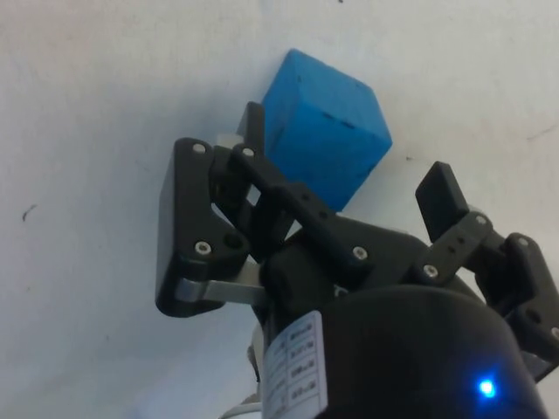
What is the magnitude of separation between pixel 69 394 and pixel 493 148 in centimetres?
37.6

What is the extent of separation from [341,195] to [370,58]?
0.232ft

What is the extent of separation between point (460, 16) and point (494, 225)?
0.476ft

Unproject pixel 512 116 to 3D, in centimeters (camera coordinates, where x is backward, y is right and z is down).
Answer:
(-29.1, 12.6, -5.6)

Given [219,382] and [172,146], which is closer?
[172,146]

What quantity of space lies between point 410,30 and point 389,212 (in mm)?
115

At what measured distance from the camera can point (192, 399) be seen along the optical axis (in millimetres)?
460

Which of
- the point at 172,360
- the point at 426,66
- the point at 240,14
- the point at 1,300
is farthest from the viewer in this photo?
the point at 172,360

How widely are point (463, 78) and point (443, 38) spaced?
26 mm

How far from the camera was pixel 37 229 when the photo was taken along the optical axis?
323mm

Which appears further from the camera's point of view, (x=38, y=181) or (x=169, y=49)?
(x=38, y=181)

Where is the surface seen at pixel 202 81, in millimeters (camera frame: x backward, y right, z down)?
(-266, -40, -69)

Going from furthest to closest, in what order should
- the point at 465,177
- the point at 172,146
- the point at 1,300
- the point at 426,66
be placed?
the point at 1,300 → the point at 465,177 → the point at 172,146 → the point at 426,66

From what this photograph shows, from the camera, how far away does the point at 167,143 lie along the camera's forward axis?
11.37 inches

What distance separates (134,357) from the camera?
1.362 feet

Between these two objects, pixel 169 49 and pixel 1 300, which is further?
pixel 1 300

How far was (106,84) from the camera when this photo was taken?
0.264 meters

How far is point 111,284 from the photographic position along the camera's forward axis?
0.359 metres

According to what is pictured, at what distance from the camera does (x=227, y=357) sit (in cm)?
42.4

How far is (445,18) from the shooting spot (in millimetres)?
253

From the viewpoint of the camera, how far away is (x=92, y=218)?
32.0cm

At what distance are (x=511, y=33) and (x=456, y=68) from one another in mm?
29

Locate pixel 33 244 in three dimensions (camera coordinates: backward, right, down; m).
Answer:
(-0.331, -0.153, 0.016)
